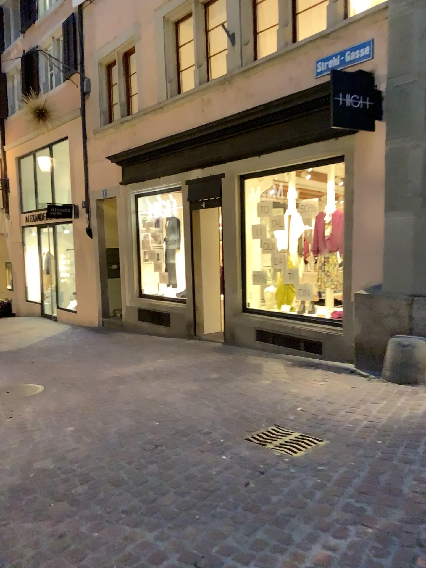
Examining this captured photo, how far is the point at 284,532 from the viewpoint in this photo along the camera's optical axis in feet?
7.27

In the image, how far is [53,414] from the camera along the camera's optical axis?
4.31m

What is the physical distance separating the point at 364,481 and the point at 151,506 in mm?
1199

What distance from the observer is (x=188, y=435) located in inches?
142

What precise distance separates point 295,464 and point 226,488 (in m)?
0.53

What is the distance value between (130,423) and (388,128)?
12.2ft

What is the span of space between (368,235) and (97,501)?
365 centimetres

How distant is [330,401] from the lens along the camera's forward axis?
411 cm

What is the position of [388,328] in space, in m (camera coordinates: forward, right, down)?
(4.72, 1.76, 0.51)

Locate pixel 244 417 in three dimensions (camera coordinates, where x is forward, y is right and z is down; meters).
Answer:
(3.92, 0.27, 1.16)

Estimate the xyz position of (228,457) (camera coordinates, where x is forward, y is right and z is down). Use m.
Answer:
(3.12, 0.11, 1.18)

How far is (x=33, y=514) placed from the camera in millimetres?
2498

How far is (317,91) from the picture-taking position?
16.2ft

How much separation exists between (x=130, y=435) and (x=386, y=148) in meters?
3.63

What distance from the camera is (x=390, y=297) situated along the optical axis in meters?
4.75

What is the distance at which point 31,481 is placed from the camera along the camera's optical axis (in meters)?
2.91

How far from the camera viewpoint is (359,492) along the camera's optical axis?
255 centimetres
